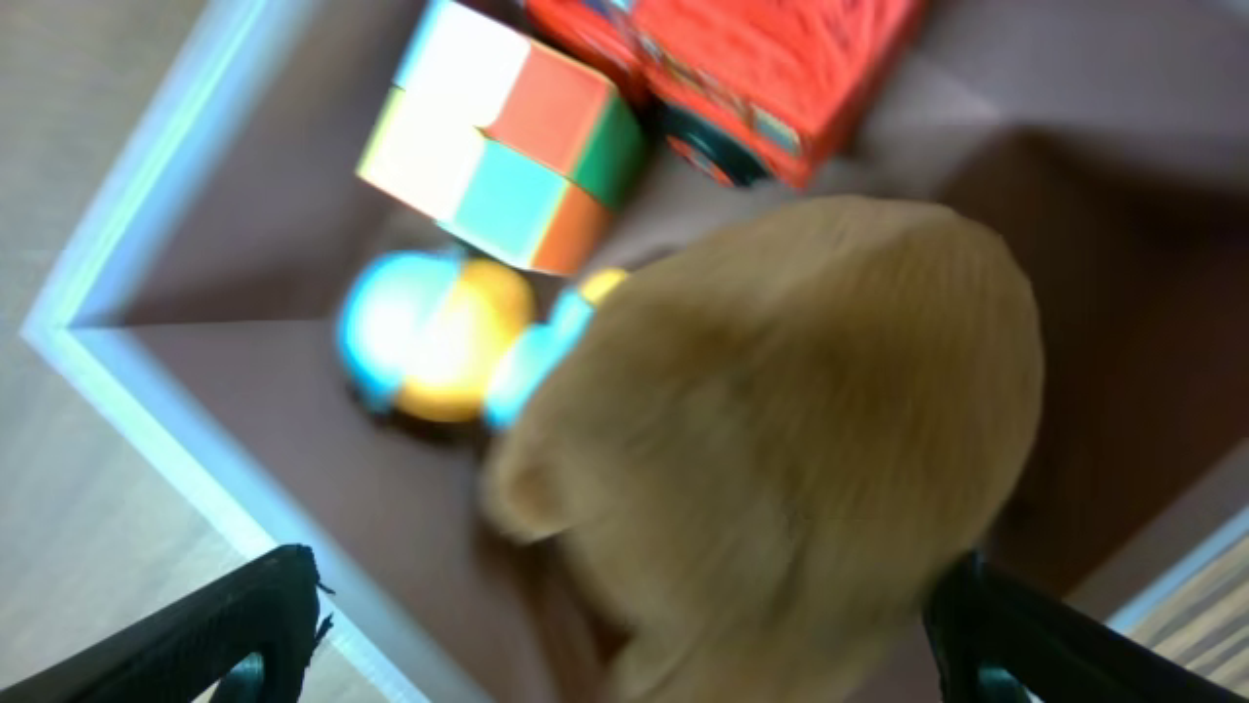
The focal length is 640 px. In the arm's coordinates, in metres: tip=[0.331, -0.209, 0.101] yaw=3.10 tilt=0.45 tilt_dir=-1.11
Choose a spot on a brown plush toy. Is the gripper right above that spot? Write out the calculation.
Brown plush toy: pixel (762, 452)
Spot straight below the gripper: (620, 577)
Error right in the image ≈ 0.020 m
Error up in the image ≈ 0.021 m
Image right, in the arm's axes = (cos(yaw), sin(yaw)) = (cos(3.10), sin(3.10)) = (-0.999, 0.042)
Image up, in the arm's axes = (-sin(yaw), cos(yaw)) = (-0.042, -0.999)
Move = error right * image right + error up * image up = 0.020 * (-0.999, 0.042) + 0.021 * (-0.042, -0.999) = (-0.021, -0.020) m
New position = tip + move = (0.331, -0.209) + (-0.021, -0.020) = (0.310, -0.229) m
Length of the move = sqrt((-0.021)^2 + (-0.020)^2) = 0.029 m
Lined up (within 0.02 m)? 0.029 >= 0.02, so no
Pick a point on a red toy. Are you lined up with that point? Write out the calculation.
Red toy: pixel (756, 69)
Spot straight below the gripper: (620, 577)
Error right in the image ≈ 0.017 m
Error up in the image ≈ 0.088 m
Image right, in the arm's axes = (cos(yaw), sin(yaw)) = (cos(3.10), sin(3.10)) = (-0.999, 0.042)
Image up, in the arm's axes = (-sin(yaw), cos(yaw)) = (-0.042, -0.999)
Move = error right * image right + error up * image up = 0.017 * (-0.999, 0.042) + 0.088 * (-0.042, -0.999) = (-0.021, -0.087) m
New position = tip + move = (0.331, -0.209) + (-0.021, -0.087) = (0.310, -0.296) m
Length of the move = sqrt((-0.021)^2 + (-0.087)^2) = 0.089 m
Lined up (within 0.02 m)? 0.089 >= 0.02, so no
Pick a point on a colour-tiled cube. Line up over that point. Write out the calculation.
Colour-tiled cube: pixel (504, 149)
Spot straight below the gripper: (620, 577)
Error right in the image ≈ -0.043 m
Error up in the image ≈ 0.079 m
Image right, in the arm's axes = (cos(yaw), sin(yaw)) = (cos(3.10), sin(3.10)) = (-0.999, 0.042)
Image up, in the arm's axes = (-sin(yaw), cos(yaw)) = (-0.042, -0.999)
Move = error right * image right + error up * image up = -0.043 * (-0.999, 0.042) + 0.079 * (-0.042, -0.999) = (0.040, -0.081) m
New position = tip + move = (0.331, -0.209) + (0.040, -0.081) = (0.371, -0.290) m
Length of the move = sqrt(0.040^2 + (-0.081)^2) = 0.090 m
Lined up to begin with (within 0.02 m)? 0.090 >= 0.02, so no
